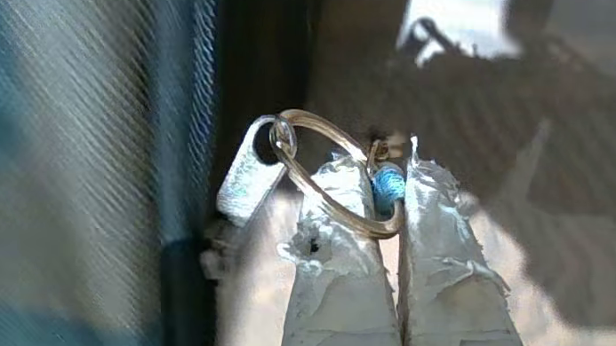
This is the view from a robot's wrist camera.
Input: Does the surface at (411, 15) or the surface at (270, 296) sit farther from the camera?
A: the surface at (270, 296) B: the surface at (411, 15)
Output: A
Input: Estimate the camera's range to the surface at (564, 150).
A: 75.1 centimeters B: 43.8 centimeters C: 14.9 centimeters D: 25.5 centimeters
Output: D
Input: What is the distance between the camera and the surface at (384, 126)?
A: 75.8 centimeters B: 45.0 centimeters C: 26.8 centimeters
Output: C
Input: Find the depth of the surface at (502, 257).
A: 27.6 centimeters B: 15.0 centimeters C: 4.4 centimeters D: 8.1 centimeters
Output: A
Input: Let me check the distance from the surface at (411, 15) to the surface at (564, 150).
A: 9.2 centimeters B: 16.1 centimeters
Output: A
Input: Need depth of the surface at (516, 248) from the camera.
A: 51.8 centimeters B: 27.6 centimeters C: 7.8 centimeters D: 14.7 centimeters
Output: B
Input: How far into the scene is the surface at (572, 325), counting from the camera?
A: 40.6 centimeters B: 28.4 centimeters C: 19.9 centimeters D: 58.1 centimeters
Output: B
